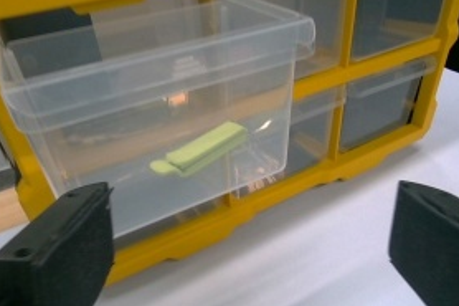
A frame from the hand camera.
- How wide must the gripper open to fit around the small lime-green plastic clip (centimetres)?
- 1.3 cm
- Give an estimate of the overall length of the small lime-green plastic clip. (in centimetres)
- 4.4 cm
